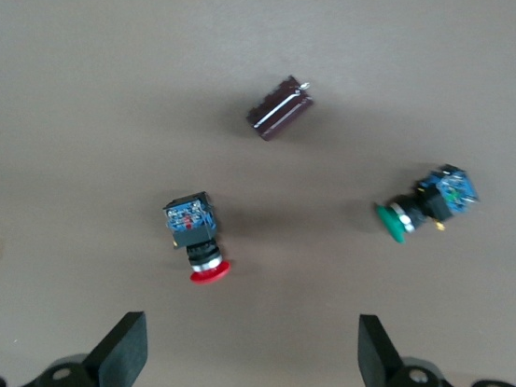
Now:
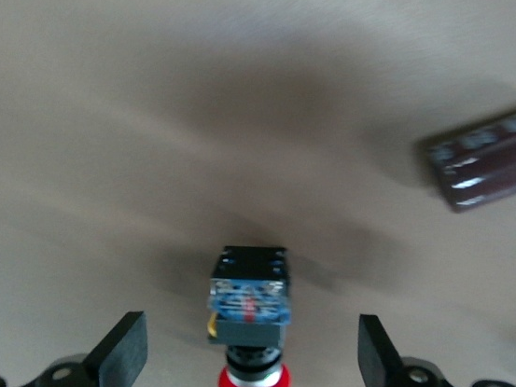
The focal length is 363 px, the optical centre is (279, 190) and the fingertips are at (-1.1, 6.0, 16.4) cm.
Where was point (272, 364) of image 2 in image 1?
[212, 252]
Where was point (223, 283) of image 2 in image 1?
[170, 211]
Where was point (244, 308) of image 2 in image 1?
[184, 221]
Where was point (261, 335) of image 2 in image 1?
[198, 234]
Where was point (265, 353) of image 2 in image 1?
[205, 246]
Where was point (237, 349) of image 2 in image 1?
[190, 248]
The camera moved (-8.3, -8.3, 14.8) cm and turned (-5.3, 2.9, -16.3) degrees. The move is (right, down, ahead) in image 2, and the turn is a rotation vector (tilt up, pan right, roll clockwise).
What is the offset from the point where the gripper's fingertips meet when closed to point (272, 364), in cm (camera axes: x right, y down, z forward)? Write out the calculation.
In image 1: (212, 252)
Lens distortion: small
With the camera's turn undone = (212, 252) rotated by (5.3, -2.9, 16.3) degrees = (184, 195)
Disparity in y = 195 − 364 = -169 px
Pixels from centre = 195 − 190 = 5 px
Depth = (focal length × move down − pixels from centre × move ahead) / disparity = (363 × (-8.3) − 5 × 14.8) / (-169) = (-3012.9 − 74) / (-169) = -3086.9 / (-169) = 18.3 cm
Right of the camera = (x − centre x) × depth / focal length = (272 − 279) × 18.3 / 363 = -0.4 cm
Down from the camera = (y − centre y) × depth / focal length = (364 − 190) × 18.3 / 363 = 8.8 cm
From the fingertips = (right, down, depth) − fingertips = (-0.4, 8.8, 18.3) − (-1.1, 6.0, 16.4) = (0.7, 2.8, 1.9) cm
Between the fingers? no
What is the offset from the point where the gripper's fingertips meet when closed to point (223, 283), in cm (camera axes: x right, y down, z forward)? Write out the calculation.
In image 1: (170, 211)
Lens distortion: small
With the camera's turn undone = (170, 211) rotated by (5.3, -2.9, 16.3) degrees = (153, 143)
Disparity in y = 143 − 283 = -140 px
Pixels from centre = 143 − 190 = -47 px
Depth = (focal length × move down − pixels from centre × move ahead) / disparity = (363 × (-8.3) − (-47) × 14.8) / (-140) = (-3012.9 − (-695.6)) / (-140) = -2317.3 / (-140) = 16.6 cm
Right of the camera = (x − centre x) × depth / focal length = (223 − 279) × 16.6 / 363 = -2.6 cm
Down from the camera = (y − centre y) × depth / focal length = (283 − 190) × 16.6 / 363 = 4.3 cm
From the fingertips = (right, down, depth) − fingertips = (-2.6, 4.3, 16.6) − (-1.1, 6.0, 16.4) = (-1.5, -1.7, 0.2) cm
Between the fingers? maybe
